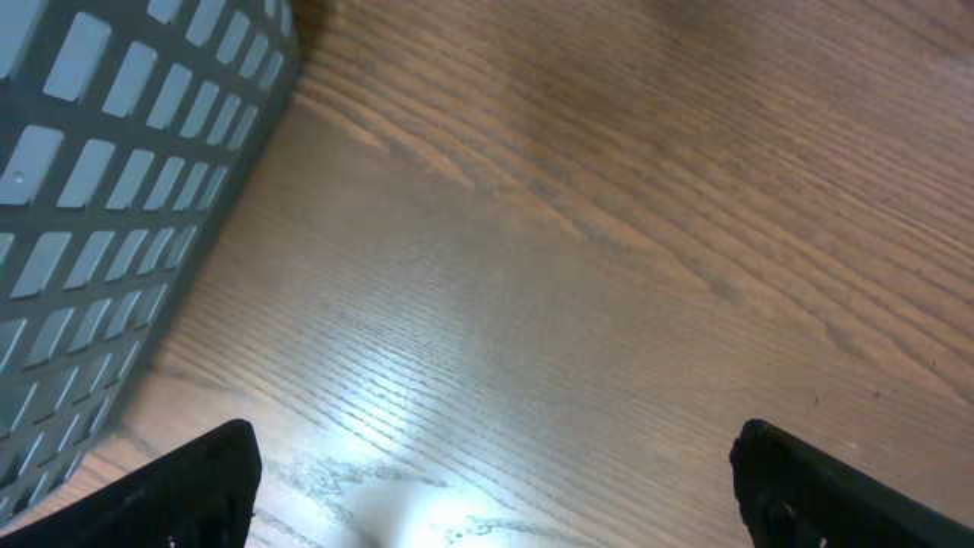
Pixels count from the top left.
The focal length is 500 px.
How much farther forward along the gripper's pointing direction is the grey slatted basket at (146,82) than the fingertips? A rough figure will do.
12 centimetres.
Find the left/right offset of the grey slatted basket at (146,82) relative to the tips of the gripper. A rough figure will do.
Left: 12 centimetres.
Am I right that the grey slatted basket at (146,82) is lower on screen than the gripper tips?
No.
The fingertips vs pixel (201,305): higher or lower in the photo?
Lower.
